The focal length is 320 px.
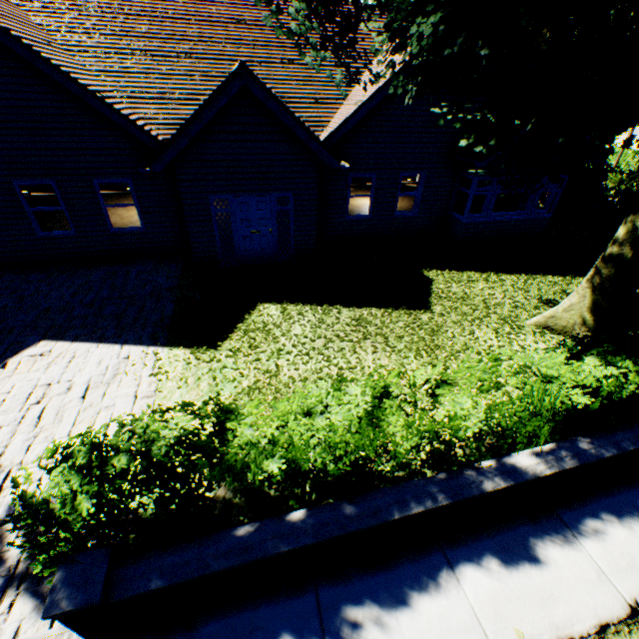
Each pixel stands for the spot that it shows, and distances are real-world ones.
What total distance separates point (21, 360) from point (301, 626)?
733 cm

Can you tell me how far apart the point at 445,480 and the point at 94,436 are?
4.11 m

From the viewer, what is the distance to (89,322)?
7.89 metres

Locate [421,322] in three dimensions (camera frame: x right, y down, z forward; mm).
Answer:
(2633, 90, 8219)

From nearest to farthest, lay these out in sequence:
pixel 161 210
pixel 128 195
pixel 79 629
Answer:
pixel 79 629 < pixel 161 210 < pixel 128 195

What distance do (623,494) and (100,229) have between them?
45.5ft

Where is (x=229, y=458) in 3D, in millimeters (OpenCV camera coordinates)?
(-930, 1433, 3287)

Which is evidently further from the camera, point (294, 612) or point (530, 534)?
point (530, 534)

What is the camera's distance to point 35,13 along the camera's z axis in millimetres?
9703

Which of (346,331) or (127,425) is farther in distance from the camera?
(346,331)

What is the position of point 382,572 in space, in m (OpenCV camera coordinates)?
(0.76, 3.02, 3.81)

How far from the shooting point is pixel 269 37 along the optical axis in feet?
36.9

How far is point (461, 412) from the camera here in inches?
152

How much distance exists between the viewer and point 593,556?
4.00 metres

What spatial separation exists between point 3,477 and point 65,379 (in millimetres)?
2014

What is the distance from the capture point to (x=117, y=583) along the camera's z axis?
121 inches

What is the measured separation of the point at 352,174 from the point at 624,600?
1152 centimetres

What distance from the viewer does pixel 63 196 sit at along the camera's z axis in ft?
31.2

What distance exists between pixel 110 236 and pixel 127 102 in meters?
3.99

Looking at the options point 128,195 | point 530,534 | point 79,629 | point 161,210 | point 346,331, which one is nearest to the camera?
point 79,629

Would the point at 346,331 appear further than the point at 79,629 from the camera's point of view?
Yes

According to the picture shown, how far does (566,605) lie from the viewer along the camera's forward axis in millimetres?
3604

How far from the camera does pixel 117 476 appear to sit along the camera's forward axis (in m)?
3.03
